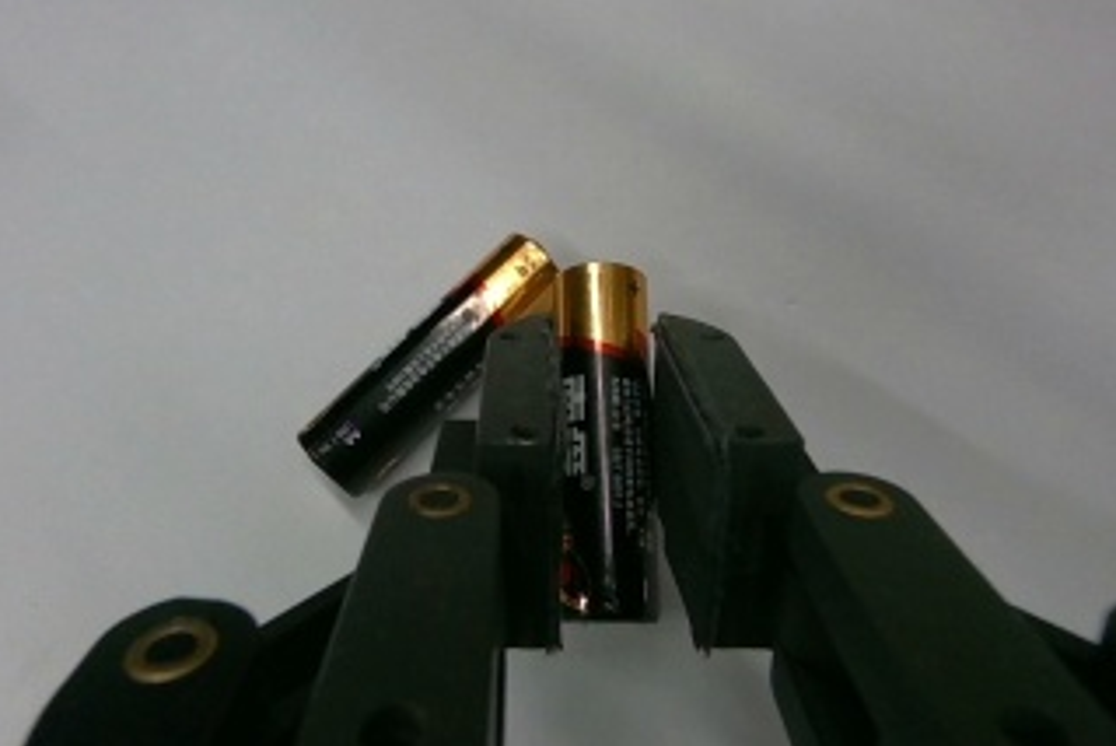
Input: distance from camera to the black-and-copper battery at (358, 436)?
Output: 11.5 cm
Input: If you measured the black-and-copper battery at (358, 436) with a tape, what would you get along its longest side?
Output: 4.9 cm
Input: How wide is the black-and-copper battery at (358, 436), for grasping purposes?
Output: 1.3 cm
